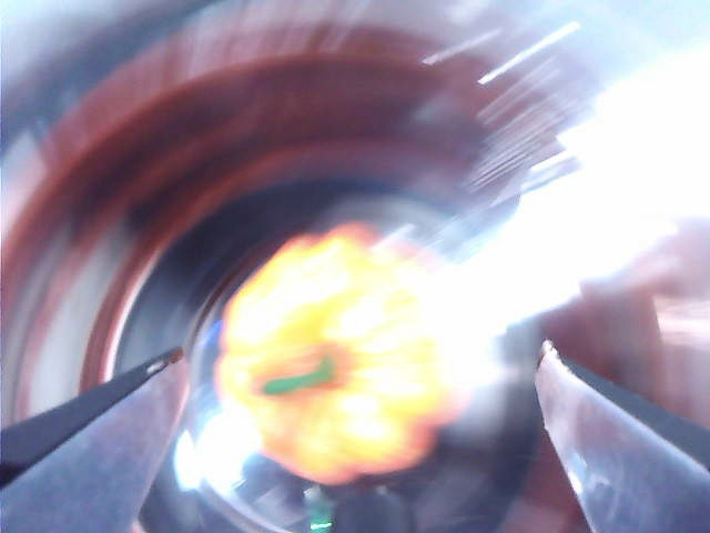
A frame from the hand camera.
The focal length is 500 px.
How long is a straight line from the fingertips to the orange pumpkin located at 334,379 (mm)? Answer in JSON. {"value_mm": 20}
